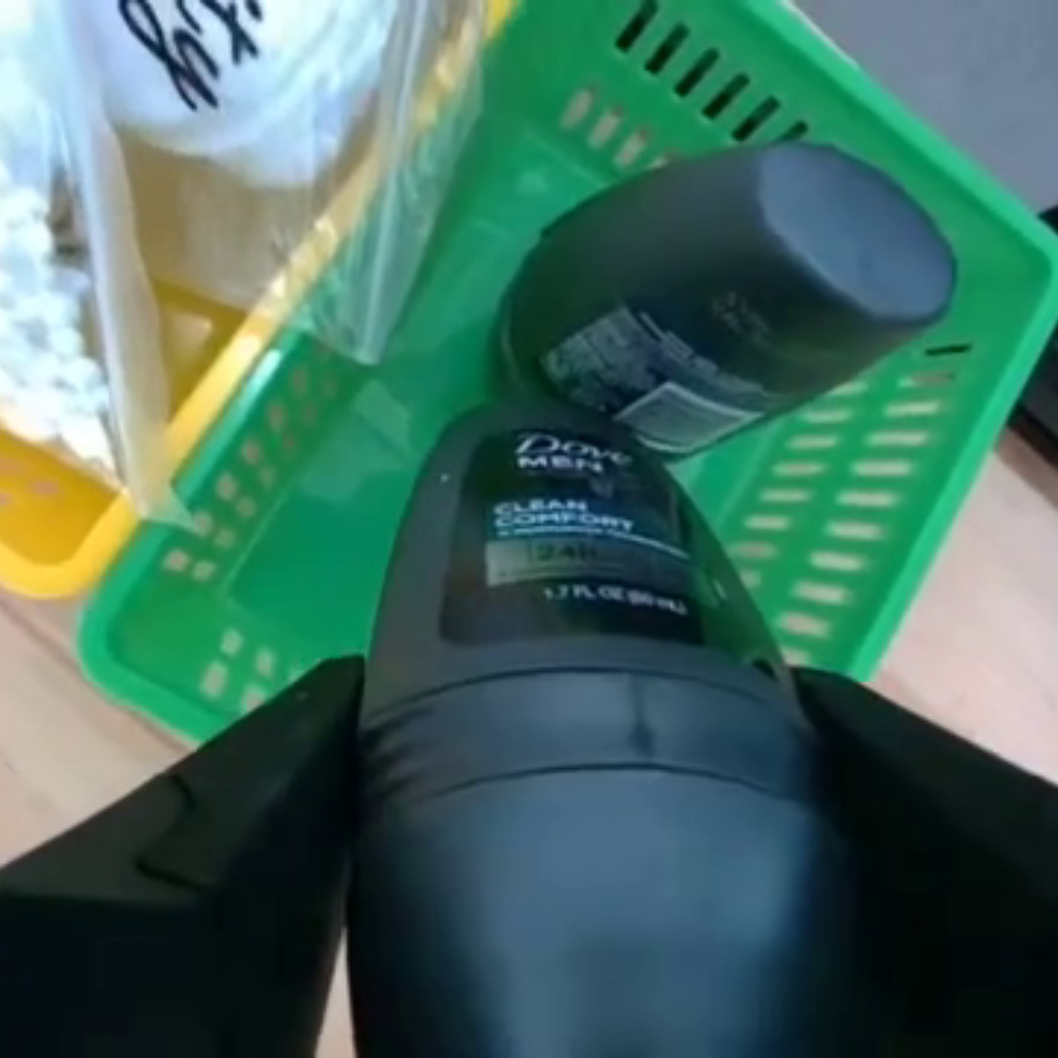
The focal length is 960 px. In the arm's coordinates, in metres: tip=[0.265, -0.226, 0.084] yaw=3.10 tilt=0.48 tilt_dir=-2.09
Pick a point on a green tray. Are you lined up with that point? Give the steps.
Green tray: at (636, 83)
Going straight down, the gripper lands at: (574, 696)
Gap right in the picture ~ 0.036 m
Gap up in the picture ~ 0.113 m
Picture right, in the arm's axes = (cos(yaw), sin(yaw)) = (cos(3.10), sin(3.10)) = (-0.999, 0.042)
Picture up, in the arm's axes = (-sin(yaw), cos(yaw)) = (-0.042, -0.999)
Move = gap right * picture right + gap up * picture up = 0.036 * (-0.999, 0.042) + 0.113 * (-0.042, -0.999) = (-0.041, -0.111) m
Goal = tip + move = (0.265, -0.226) + (-0.041, -0.111) = (0.224, -0.337) m
Length of the move = sqrt((-0.041)**2 + (-0.111)**2) = 0.118 m
Lined up (within 0.02 m)? 0.118 >= 0.02, so no
